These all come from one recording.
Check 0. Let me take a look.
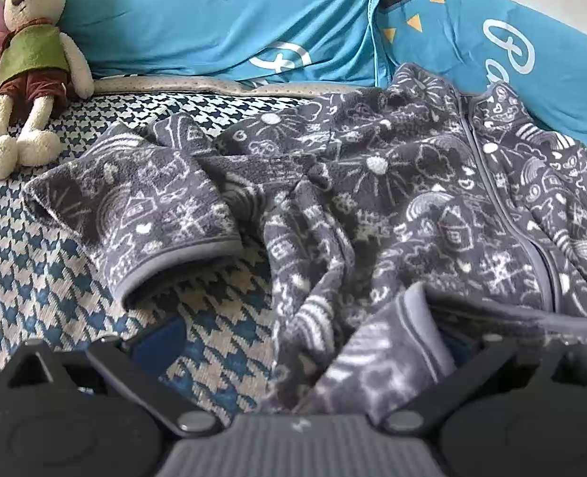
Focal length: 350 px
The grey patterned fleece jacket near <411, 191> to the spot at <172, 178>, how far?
about 16.8 centimeters
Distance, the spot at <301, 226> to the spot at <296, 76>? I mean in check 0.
about 24.6 centimeters
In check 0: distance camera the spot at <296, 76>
about 37.5 centimeters
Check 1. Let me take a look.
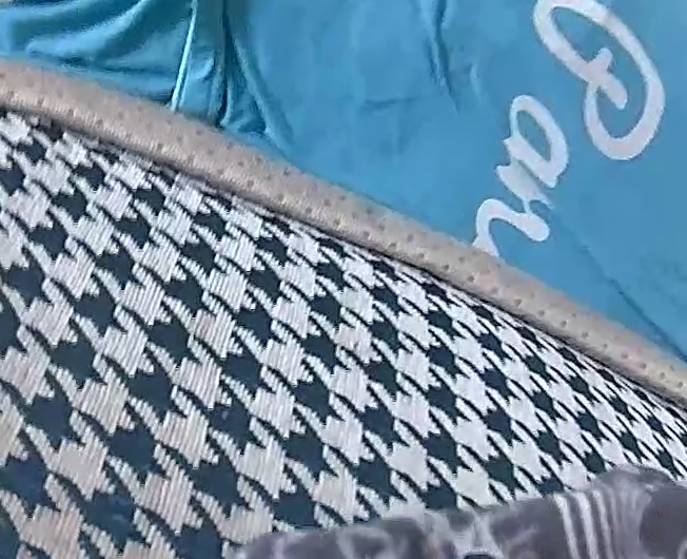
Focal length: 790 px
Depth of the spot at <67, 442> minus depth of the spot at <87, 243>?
about -5.6 centimeters
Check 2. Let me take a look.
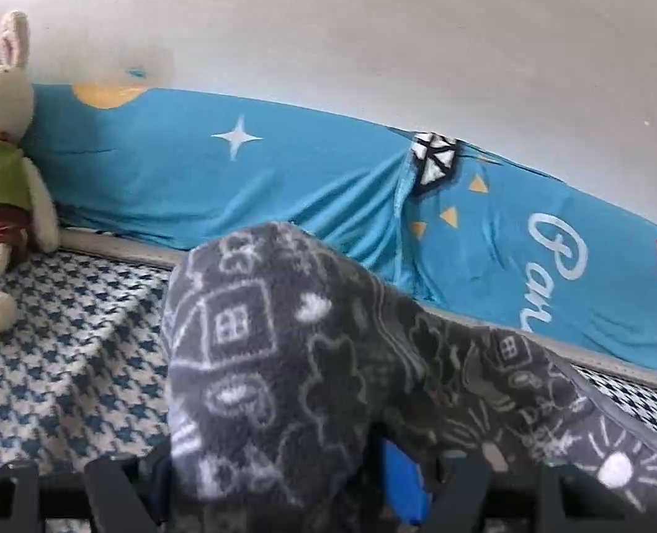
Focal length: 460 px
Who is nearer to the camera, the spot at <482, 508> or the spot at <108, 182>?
the spot at <482, 508>
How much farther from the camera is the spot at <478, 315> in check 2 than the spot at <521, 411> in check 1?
17.4 centimeters
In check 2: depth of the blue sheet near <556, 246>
about 45.9 centimeters
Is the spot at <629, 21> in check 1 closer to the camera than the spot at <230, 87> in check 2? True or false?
true
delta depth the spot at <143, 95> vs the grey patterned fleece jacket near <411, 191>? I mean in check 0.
about 12.1 centimeters
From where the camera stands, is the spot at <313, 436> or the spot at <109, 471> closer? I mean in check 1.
the spot at <109, 471>
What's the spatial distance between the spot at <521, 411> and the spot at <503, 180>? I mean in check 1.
about 11.0 centimeters
